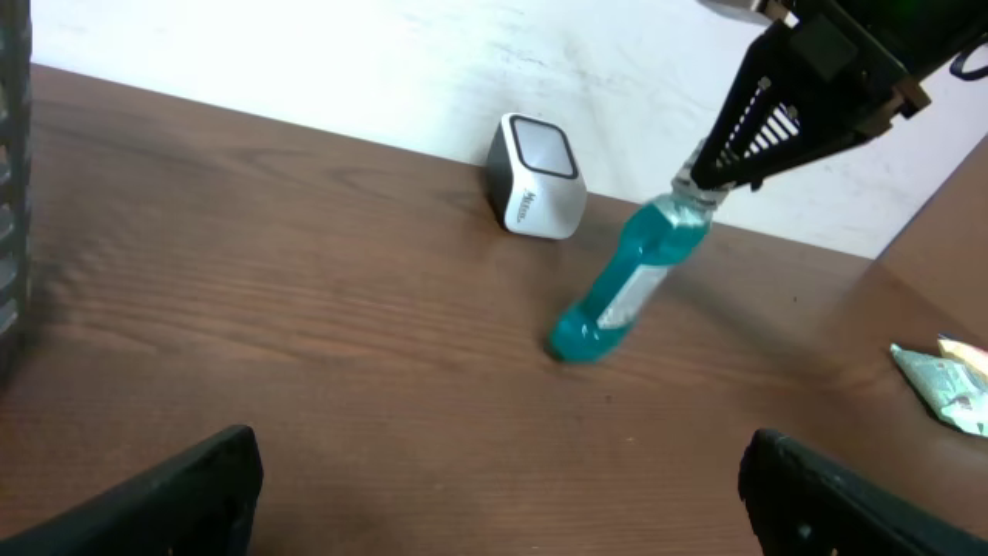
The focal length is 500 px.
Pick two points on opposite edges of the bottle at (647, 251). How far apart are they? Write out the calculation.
Physical size: about 15.3 cm
Edges: (561, 359), (699, 188)
Size in pixels = sqrt((699 - 561)^2 + (359 - 188)^2) = 220 px
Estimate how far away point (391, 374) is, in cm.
31.2
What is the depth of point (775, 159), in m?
0.258
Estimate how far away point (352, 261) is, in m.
0.385
